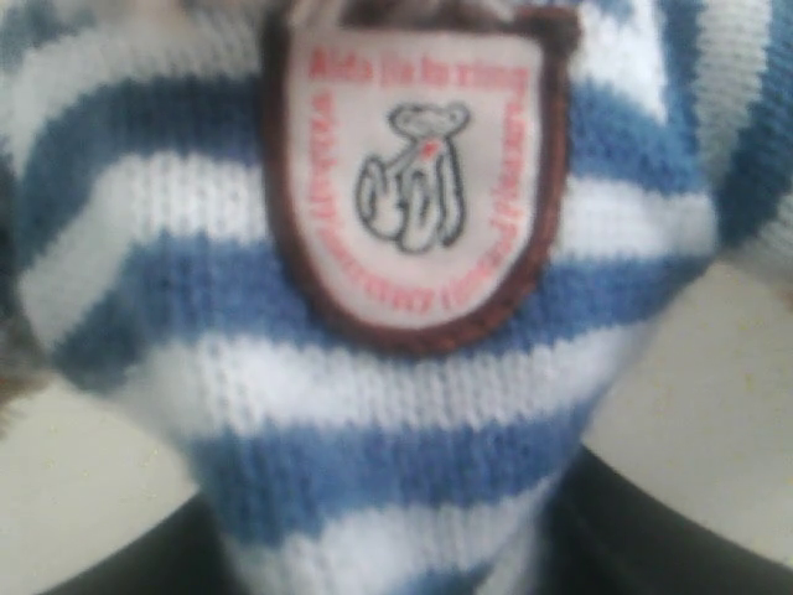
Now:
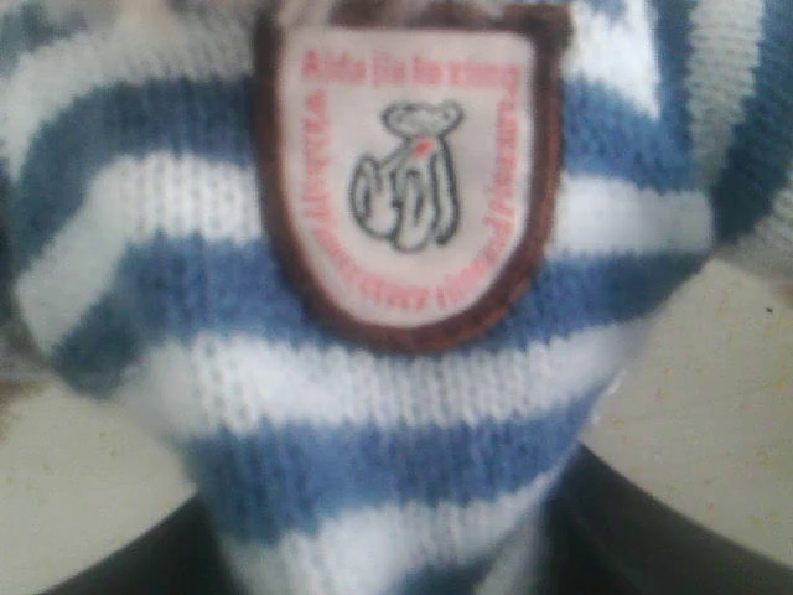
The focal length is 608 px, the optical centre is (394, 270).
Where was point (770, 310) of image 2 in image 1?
hidden
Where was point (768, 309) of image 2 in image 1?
hidden
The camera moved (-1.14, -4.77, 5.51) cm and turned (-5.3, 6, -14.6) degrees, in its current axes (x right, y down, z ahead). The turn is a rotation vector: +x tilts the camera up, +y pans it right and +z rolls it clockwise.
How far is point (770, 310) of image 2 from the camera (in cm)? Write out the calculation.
In image 1: hidden, so can't triangulate
Estimated depth ~ 18.5 cm
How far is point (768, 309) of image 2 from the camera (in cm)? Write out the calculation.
In image 1: hidden, so can't triangulate
Estimated depth ~ 18.5 cm
